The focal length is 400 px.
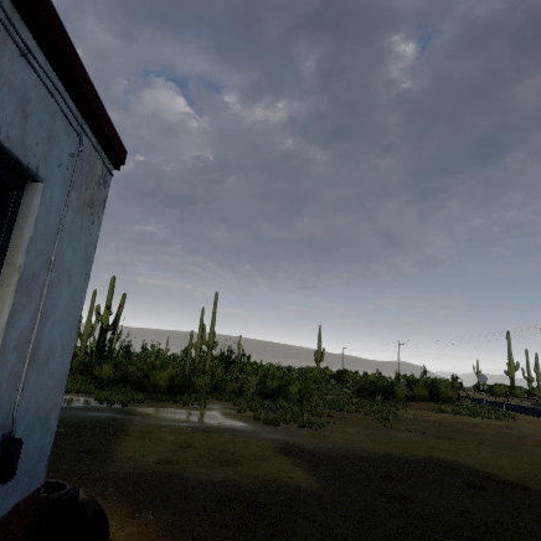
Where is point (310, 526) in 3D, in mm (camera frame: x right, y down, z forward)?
(570, 3747, 6349)

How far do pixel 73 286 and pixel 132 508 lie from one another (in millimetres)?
4313

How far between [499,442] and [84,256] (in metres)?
18.9

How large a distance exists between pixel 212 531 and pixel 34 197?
5120 millimetres

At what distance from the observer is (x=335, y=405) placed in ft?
80.9

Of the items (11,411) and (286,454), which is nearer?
(11,411)

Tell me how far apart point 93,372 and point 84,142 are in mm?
23550

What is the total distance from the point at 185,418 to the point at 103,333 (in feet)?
56.6

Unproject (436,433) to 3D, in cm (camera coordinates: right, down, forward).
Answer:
(716, 698, 1852)

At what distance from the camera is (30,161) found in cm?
263

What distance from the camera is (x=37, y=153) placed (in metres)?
2.71

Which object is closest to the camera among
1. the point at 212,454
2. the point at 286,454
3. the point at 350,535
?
the point at 350,535

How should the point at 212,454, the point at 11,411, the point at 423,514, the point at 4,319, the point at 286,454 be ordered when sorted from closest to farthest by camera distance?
the point at 4,319 → the point at 11,411 → the point at 423,514 → the point at 212,454 → the point at 286,454

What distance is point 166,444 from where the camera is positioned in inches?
439

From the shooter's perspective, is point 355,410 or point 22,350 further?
point 355,410

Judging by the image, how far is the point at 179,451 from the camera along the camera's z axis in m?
10.5

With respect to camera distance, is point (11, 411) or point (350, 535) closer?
point (11, 411)

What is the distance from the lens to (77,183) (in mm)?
3456

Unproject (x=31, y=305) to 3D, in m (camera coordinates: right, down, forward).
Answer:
(-1.82, 0.25, 2.98)

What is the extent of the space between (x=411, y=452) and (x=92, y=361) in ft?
76.7

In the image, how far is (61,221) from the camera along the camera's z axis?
3237mm

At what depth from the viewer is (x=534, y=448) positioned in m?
16.5

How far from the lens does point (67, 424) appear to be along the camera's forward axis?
12260 mm
